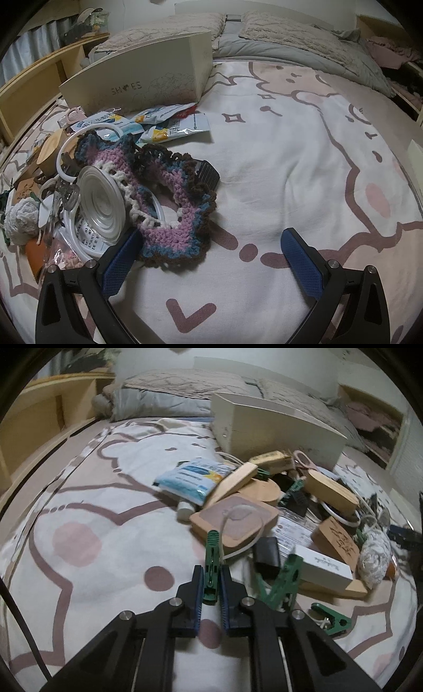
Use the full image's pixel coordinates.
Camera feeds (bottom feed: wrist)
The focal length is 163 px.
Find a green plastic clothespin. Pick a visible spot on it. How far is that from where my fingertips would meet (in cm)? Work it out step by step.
Where the fingertips would meet: at (209, 571), depth ≈ 13.1 cm
Green plastic clothespin: at (212, 565), depth ≈ 11.7 cm
Forward = object depth - fingertip depth = 11.7 - 13.1 = -1.4 cm
Right of the fingertips ≈ 0.2 cm
Down from the fingertips ≈ -0.8 cm
Distance = √(forward² + right² + down²) = √((-1.4)² + 0.2² + (-0.8)²) = 1.6 cm
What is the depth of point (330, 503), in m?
0.174
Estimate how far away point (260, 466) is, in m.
0.227
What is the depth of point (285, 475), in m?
0.230
